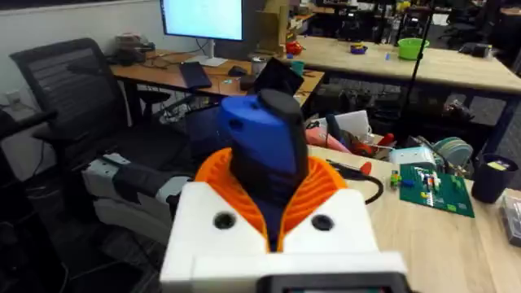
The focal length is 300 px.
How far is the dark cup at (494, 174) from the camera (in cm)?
72.5
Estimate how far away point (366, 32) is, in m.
3.011
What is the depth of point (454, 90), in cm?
192.3
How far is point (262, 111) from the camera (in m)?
0.155
